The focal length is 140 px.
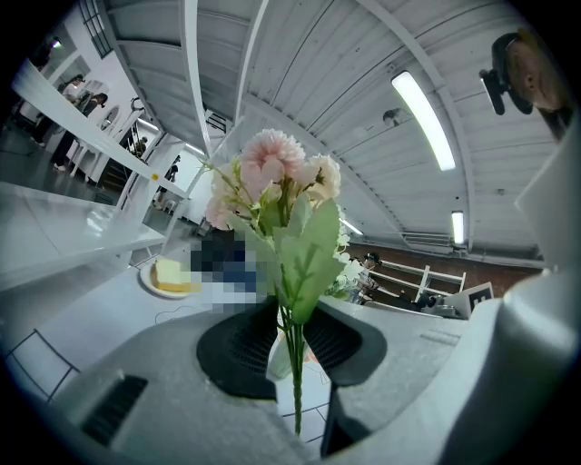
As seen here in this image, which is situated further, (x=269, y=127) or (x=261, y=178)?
(x=269, y=127)

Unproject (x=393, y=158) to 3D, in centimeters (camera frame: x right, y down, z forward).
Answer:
(162.6, -112.1, 172.5)

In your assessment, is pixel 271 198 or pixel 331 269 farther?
pixel 271 198

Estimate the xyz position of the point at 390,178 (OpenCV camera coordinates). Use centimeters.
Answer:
(185.1, -94.1, 212.1)

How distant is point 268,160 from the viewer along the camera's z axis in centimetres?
11.1

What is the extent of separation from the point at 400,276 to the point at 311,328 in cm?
468.8

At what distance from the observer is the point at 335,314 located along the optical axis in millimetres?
71

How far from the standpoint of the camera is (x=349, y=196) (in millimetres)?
3293

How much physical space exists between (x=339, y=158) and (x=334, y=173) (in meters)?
2.716

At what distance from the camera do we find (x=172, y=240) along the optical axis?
7.713 feet

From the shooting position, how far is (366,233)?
4.286 meters

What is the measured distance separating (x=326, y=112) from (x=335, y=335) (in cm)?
234.9

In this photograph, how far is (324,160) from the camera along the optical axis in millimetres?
116

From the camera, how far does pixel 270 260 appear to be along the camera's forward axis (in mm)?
94

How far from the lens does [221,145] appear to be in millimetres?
1118

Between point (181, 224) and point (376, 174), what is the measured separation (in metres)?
5.060

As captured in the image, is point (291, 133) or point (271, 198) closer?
point (271, 198)

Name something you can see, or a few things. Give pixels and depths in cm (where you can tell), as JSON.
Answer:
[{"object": "pink blooms", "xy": [273, 172], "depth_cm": 11.0}, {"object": "stems", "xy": [294, 363]}]
